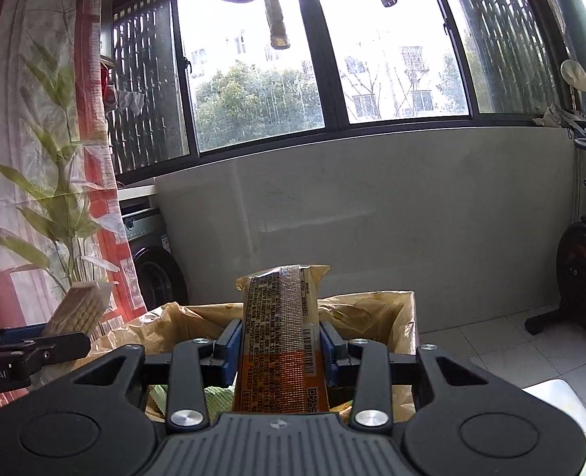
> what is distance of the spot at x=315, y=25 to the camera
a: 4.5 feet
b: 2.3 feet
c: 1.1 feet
a
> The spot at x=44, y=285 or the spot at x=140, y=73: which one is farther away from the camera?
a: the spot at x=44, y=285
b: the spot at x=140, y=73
b
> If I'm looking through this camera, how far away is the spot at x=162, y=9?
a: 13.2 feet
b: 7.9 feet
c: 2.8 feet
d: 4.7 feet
d
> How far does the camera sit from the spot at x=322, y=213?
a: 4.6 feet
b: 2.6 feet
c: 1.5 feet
a
